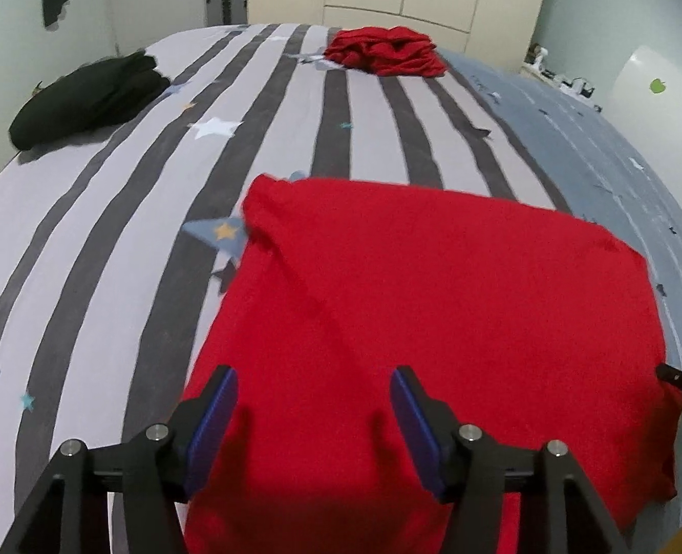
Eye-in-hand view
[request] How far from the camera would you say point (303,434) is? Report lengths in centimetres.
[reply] ~15.0 centimetres
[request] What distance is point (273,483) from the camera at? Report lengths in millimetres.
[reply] ~134 millimetres
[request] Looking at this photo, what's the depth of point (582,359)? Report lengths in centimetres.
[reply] ~18.7 centimetres
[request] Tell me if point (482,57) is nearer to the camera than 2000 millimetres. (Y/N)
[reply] Y
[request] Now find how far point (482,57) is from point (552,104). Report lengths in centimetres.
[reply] ~87.9 centimetres
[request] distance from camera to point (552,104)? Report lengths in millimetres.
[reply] ~722 millimetres
